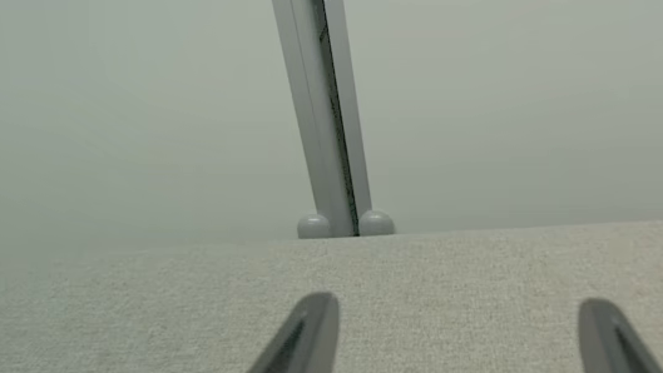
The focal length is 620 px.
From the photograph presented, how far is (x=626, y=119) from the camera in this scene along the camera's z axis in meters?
0.589

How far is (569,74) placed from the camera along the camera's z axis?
0.585 metres

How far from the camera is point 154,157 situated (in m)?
0.716

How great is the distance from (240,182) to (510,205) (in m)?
0.295

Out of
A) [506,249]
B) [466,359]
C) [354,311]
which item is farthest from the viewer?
[506,249]

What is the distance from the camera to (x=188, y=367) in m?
0.288

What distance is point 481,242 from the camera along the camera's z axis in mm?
371

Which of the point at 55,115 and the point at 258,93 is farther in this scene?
the point at 55,115

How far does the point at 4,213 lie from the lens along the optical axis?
78.5 centimetres

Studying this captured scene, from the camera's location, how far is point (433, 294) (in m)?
0.316

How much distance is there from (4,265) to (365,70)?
0.350m

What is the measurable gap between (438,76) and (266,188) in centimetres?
22.4

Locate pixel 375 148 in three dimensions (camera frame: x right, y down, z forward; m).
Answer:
(0.046, -0.040, 0.663)

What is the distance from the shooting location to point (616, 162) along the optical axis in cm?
60.8

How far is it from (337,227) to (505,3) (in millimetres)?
298

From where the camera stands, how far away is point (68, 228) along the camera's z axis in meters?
0.776

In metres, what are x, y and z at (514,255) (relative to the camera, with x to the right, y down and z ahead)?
(0.106, 0.039, 0.347)

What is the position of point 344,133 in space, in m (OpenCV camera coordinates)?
(0.015, -0.055, 0.677)

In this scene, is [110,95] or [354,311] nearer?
[354,311]

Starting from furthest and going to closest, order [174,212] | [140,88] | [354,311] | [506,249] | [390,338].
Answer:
[174,212] > [140,88] > [506,249] > [354,311] > [390,338]

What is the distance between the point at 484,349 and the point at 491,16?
1.321 ft

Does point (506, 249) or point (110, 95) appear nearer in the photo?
point (506, 249)

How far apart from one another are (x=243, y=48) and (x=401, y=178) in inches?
7.80
